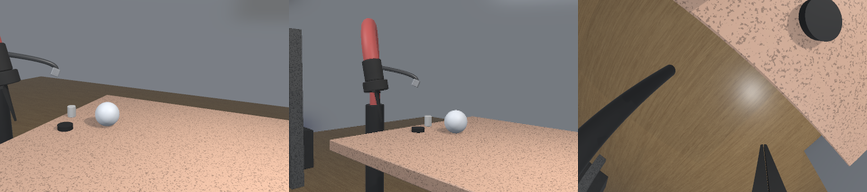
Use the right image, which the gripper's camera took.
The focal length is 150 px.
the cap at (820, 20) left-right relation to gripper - Right
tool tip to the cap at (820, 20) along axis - 0.032 m
